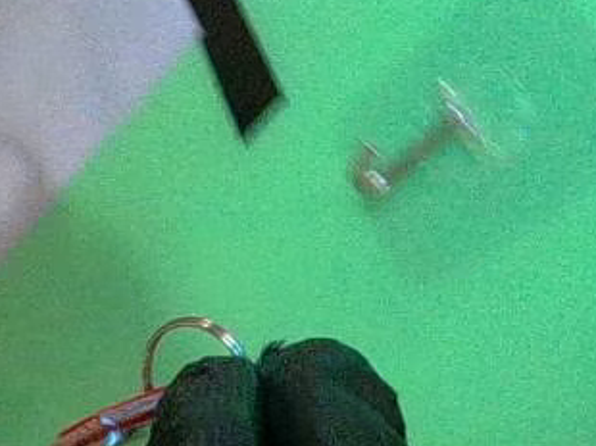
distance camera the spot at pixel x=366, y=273 0.172 metres
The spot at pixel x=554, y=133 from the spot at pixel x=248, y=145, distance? 0.084 metres
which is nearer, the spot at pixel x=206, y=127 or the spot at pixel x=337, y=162 The spot at pixel x=337, y=162
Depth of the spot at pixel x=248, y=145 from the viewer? 0.213 metres
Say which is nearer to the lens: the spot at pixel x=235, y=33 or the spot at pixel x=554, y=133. The spot at pixel x=554, y=133
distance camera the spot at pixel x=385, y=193 0.176 metres
